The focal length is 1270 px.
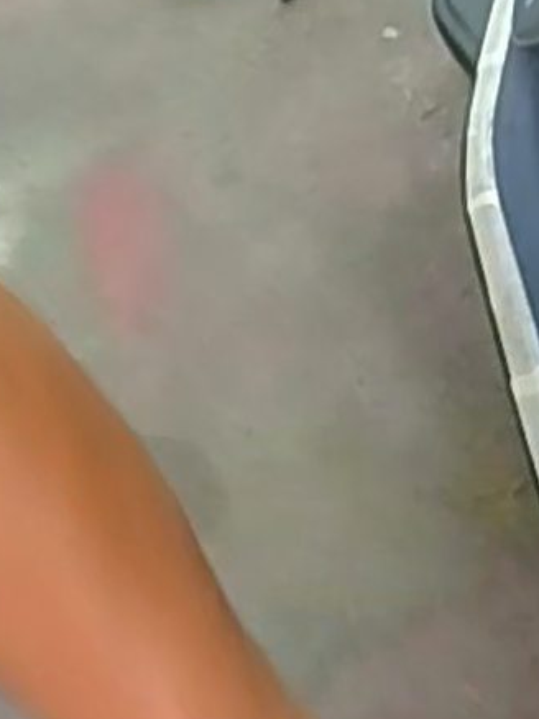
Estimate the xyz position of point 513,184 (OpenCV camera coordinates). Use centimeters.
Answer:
(9.9, -7.1, 51.7)

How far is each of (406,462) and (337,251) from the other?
5.23 inches

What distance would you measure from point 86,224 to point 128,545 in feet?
1.39

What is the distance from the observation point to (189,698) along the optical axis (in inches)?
14.40

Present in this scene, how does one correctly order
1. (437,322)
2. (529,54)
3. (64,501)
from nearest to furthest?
(64,501) → (529,54) → (437,322)

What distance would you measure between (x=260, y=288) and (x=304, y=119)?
0.410ft

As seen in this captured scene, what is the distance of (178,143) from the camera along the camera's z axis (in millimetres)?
776

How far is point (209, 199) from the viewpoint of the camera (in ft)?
2.48

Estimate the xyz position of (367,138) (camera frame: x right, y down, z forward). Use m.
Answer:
(0.060, -0.135, 0.770)

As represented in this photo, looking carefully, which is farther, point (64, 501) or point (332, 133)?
point (332, 133)

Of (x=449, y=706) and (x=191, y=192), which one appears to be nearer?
(x=449, y=706)

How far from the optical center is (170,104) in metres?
0.79

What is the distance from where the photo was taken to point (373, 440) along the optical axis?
68.0 centimetres

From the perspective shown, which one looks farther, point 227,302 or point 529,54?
point 227,302

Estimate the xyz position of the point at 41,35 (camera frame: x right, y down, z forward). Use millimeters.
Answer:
(-150, -213, 815)

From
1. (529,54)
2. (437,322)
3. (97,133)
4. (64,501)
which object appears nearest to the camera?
(64,501)

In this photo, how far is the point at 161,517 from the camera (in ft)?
1.18

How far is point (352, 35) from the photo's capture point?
31.64 inches

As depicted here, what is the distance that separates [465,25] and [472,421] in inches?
8.53

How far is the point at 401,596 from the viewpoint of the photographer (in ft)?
2.11

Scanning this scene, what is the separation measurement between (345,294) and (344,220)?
2.03 inches

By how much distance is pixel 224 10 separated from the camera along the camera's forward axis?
0.82 m

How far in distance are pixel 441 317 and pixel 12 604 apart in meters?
0.41
